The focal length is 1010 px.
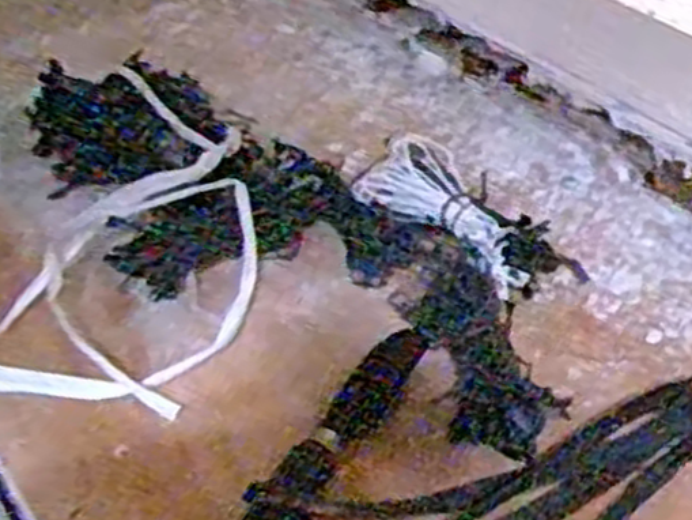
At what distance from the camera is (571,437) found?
0.53 meters

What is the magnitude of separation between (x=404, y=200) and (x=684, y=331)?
0.20m

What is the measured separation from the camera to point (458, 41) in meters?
0.88

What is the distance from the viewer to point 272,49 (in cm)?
89.6

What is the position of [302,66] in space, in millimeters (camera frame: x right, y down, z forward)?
(-34, -165, 884)

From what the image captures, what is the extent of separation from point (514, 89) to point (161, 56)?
289 millimetres

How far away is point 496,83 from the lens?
0.84 metres

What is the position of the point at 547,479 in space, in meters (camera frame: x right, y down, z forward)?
(0.105, 0.116, 0.517)

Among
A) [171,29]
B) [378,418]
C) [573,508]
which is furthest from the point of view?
[171,29]

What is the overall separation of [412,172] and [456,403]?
0.18m

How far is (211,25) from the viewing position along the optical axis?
0.91 metres

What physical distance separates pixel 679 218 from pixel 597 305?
110 millimetres

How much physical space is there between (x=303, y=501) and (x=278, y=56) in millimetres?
485

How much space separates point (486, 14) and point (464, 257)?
348 mm

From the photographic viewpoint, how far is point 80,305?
0.65 metres

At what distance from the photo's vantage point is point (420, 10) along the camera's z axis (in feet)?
2.97

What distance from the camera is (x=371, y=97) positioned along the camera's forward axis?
33.30 inches

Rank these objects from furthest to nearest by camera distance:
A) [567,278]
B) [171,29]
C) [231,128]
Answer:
[171,29] → [231,128] → [567,278]

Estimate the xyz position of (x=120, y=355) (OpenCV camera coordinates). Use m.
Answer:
(-0.132, 0.058, 0.641)

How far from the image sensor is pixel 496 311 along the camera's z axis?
1.883 feet

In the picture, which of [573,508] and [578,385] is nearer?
[573,508]

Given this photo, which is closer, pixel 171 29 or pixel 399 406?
pixel 399 406

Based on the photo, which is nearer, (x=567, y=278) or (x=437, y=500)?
(x=437, y=500)
